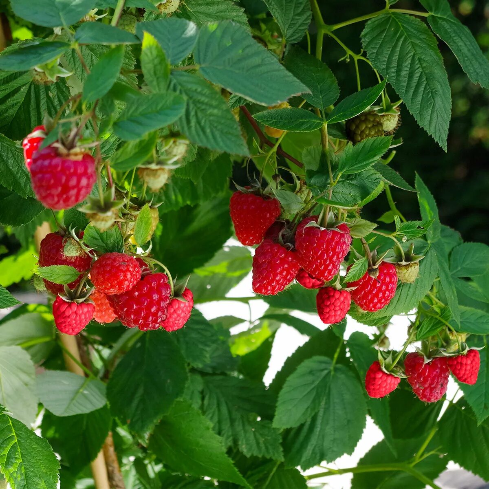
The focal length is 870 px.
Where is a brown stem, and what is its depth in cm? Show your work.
Pixel: (266, 139)
Endpoints: (239, 108), (302, 168)
Size in pixels = √((302 - 239)² + (168 - 108)²) = 87 px
True size ≈ 3.7 cm
Distance from the camera = focal length × true size / size in pixels = 870 × 3.7 / 87 = 37.0 cm
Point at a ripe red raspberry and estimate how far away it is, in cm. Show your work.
Pixel: (62, 177)
Endpoints: (31, 177), (96, 177)
Size in pixels = 96 - 31 = 65 px
True size ≈ 1.9 cm
Distance from the camera = focal length × true size / size in pixels = 870 × 1.9 / 65 = 25.4 cm
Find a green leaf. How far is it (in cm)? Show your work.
Pixel: (411, 69)
Endpoints: (382, 14), (446, 150)
Size in pixels = √((446 - 382)² + (150 - 14)²) = 150 px
True size ≈ 6.2 cm
Distance from the camera = focal length × true size / size in pixels = 870 × 6.2 / 150 = 36.0 cm
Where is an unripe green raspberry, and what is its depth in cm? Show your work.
Pixel: (364, 126)
Endpoints: (346, 132), (381, 121)
Size in pixels = √((381 - 346)² + (132 - 121)²) = 37 px
True size ≈ 1.6 cm
Distance from the camera = focal length × true size / size in pixels = 870 × 1.6 / 37 = 37.6 cm
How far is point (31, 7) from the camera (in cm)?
26.5
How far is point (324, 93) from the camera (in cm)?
34.1
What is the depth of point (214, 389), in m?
0.48
